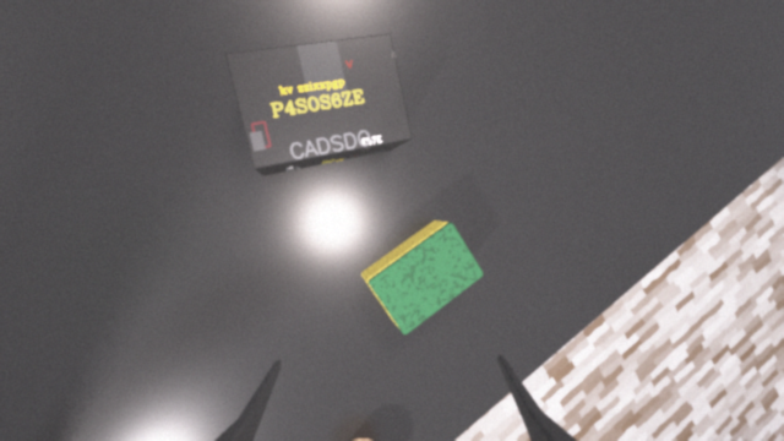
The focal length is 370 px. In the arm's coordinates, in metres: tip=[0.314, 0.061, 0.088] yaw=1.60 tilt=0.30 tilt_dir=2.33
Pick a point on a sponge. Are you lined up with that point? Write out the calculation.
Sponge: at (423, 275)
Where the gripper would land: (345, 283)
Error right in the image ~ 0.059 m
Error up in the image ~ 0.011 m
Image right, in the arm's axes = (cos(yaw), sin(yaw)) = (cos(1.60), sin(1.60)) = (-0.029, 1.000)
Image up, in the arm's axes = (-sin(yaw), cos(yaw)) = (-1.000, -0.029)
Move = error right * image right + error up * image up = 0.059 * (-0.029, 1.000) + 0.011 * (-1.000, -0.029) = (-0.013, 0.059) m
Target = tip + move = (0.314, 0.061) + (-0.013, 0.059) = (0.301, 0.120) m
Distance to move = sqrt((-0.013)**2 + 0.059**2) = 0.060 m
Lined up (within 0.02 m)? 0.060 >= 0.02, so no
